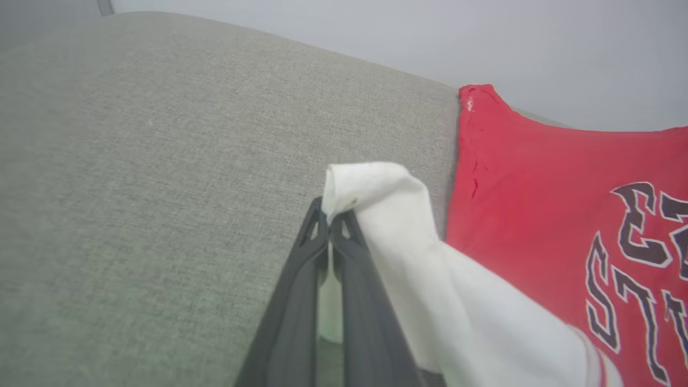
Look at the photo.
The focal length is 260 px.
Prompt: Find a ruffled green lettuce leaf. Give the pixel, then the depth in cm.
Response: I can't answer that: there isn't a ruffled green lettuce leaf in the photo.

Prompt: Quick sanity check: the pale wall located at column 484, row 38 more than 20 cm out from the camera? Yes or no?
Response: Yes.

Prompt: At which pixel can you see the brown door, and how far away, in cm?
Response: I can't find the brown door in this picture.

